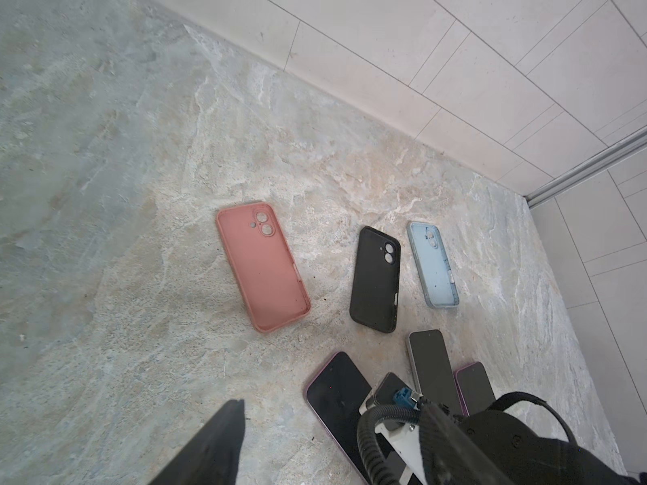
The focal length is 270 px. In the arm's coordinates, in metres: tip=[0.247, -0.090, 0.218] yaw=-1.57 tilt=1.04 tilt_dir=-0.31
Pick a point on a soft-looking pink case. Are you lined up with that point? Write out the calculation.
Soft-looking pink case: at (261, 260)
Where the gripper would land if lowered vertically: (226, 416)
Offset right in the image ≈ 0.013 m
Offset up in the image ≈ 0.158 m
Image right, in the arm's axes = (cos(yaw), sin(yaw)) = (cos(-1.57), sin(-1.57)) = (0.001, -1.000)
Image up, in the arm's axes = (-sin(yaw), cos(yaw)) = (1.000, 0.001)
Move = offset right × image right + offset up × image up = 0.013 × (0.001, -1.000) + 0.158 × (1.000, 0.001) = (0.158, -0.013) m
New position = tip + move = (0.247, -0.090) + (0.158, -0.013) = (0.405, -0.103) m
Distance to move = √(0.158² + (-0.013)²) = 0.159 m
Lined up (within 0.02 m)? 0.159 ≥ 0.02, so no
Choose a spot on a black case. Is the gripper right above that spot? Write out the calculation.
Black case: at (377, 275)
Where the gripper would land if lowered vertically: (226, 416)
Offset right in the image ≈ 0.187 m
Offset up in the image ≈ 0.173 m
Image right, in the arm's axes = (cos(yaw), sin(yaw)) = (cos(-1.57), sin(-1.57)) = (0.001, -1.000)
Image up, in the arm's axes = (-sin(yaw), cos(yaw)) = (1.000, 0.001)
Move = offset right × image right + offset up × image up = 0.187 × (0.001, -1.000) + 0.173 × (1.000, 0.001) = (0.173, -0.187) m
New position = tip + move = (0.247, -0.090) + (0.173, -0.187) = (0.420, -0.277) m
Distance to move = √(0.173² + (-0.187)²) = 0.255 m
Lined up (within 0.02 m)? 0.255 ≥ 0.02, so no
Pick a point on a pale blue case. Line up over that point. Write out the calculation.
Pale blue case: at (431, 258)
Where the gripper would land if lowered vertically: (226, 416)
Offset right in the image ≈ 0.311 m
Offset up in the image ≈ 0.229 m
Image right, in the arm's axes = (cos(yaw), sin(yaw)) = (cos(-1.57), sin(-1.57)) = (0.001, -1.000)
Image up, in the arm's axes = (-sin(yaw), cos(yaw)) = (1.000, 0.001)
Move = offset right × image right + offset up × image up = 0.311 × (0.001, -1.000) + 0.229 × (1.000, 0.001) = (0.229, -0.311) m
New position = tip + move = (0.247, -0.090) + (0.229, -0.311) = (0.476, -0.401) m
Distance to move = √(0.229² + (-0.311)²) = 0.386 m
Lined up already (within 0.02 m)? 0.386 ≥ 0.02, so no
